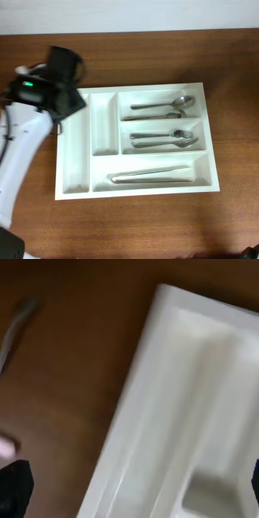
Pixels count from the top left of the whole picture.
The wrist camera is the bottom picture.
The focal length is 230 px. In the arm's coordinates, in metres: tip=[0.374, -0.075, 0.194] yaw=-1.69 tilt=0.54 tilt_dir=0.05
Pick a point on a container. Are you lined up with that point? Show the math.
Container: pixel (201, 403)
Spot straight below the gripper: (158, 428)
Offset right in the picture ≈ 0.054 m
Offset up in the picture ≈ 0.031 m
Picture right, in the arm's axes = (cos(yaw), sin(yaw)) = (cos(-1.69), sin(-1.69)) = (-0.119, -0.993)
Picture up, in the arm's axes = (-sin(yaw), cos(yaw)) = (0.993, -0.119)
Move = offset right · picture right + offset up · picture up = 0.054 · (-0.119, -0.993) + 0.031 · (0.993, -0.119) = (0.024, -0.057) m
New position = tip + move = (0.374, -0.075) + (0.024, -0.057) = (0.398, -0.132) m
Length of the move = √(0.024² + (-0.057)²) = 0.062 m
Lined up (within 0.02 m)? 0.062 ≥ 0.02, so no
